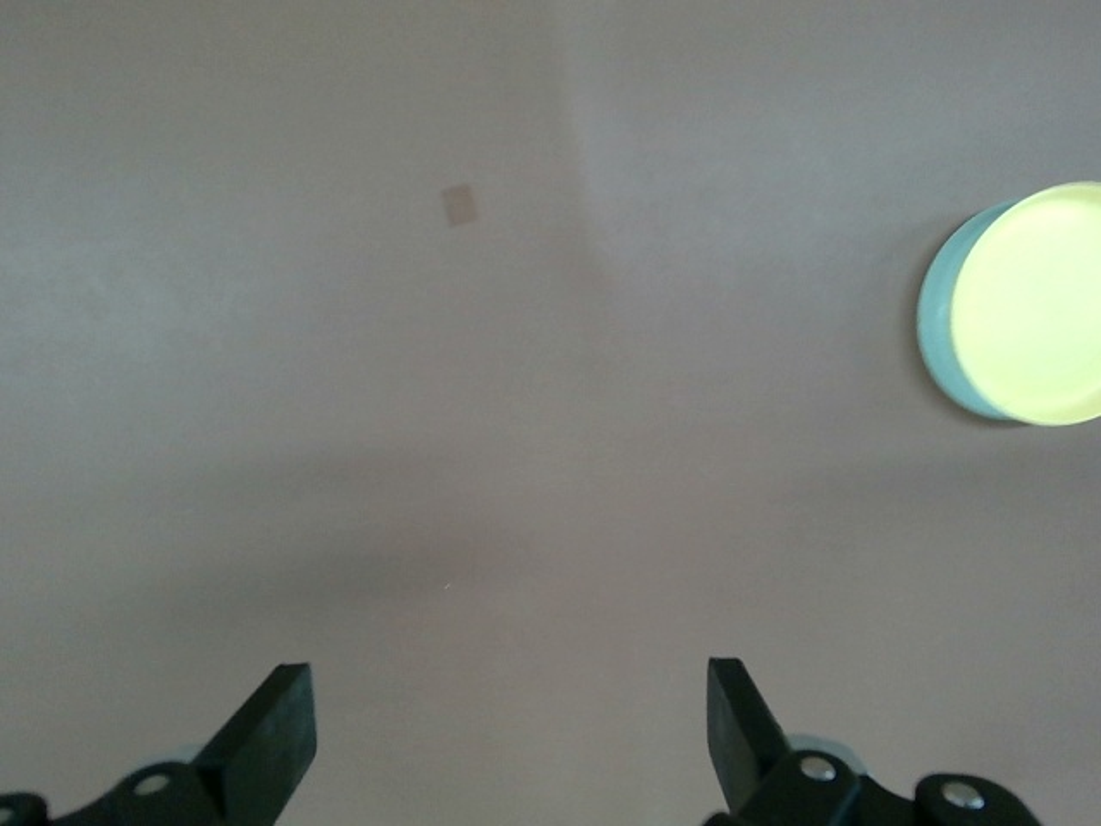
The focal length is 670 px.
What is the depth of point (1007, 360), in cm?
54.4
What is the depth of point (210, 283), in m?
0.532
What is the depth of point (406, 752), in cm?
60.5
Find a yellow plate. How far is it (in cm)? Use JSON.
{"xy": [1026, 300], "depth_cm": 53.8}
